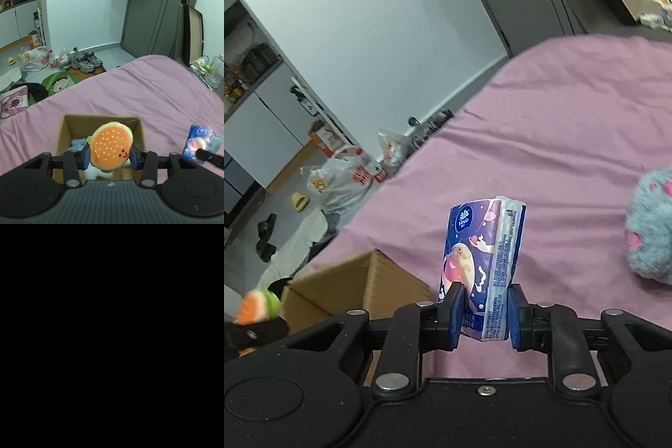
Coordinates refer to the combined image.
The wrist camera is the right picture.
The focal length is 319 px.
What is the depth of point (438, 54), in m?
1.338
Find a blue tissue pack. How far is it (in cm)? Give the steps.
Location: (484, 256)
Edges: (470, 337), (488, 198)
Size in the image = √((488 - 470)² + (337 - 198)²) = 140 px
Physical size ≈ 6.2 cm
Depth = focal length × physical size / size in the image = 319 × 6.2 / 140 = 14.1 cm
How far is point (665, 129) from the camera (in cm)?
30.5
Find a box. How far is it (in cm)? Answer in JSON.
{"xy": [350, 290], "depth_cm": 30.1}
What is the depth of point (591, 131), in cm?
35.2
